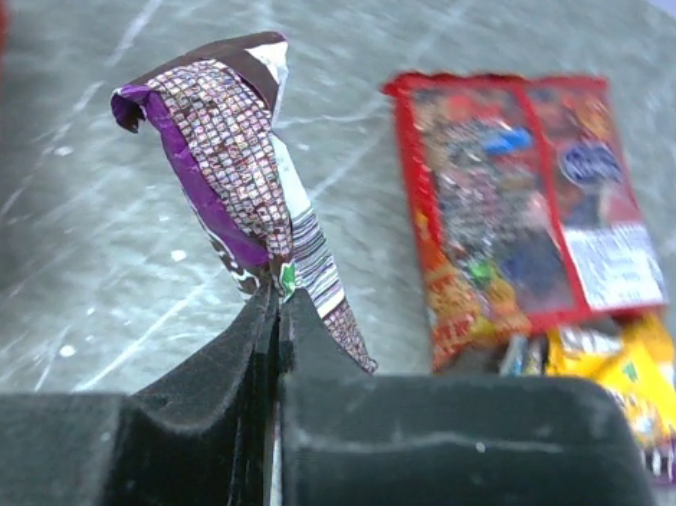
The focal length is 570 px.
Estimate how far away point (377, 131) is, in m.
0.471
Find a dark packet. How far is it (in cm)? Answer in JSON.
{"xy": [213, 101], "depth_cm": 12.9}
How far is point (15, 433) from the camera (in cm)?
3.2
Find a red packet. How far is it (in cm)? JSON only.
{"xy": [532, 237], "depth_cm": 40.4}
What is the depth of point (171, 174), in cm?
41.6
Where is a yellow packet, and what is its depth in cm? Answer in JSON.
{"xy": [658, 413], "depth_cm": 37.6}
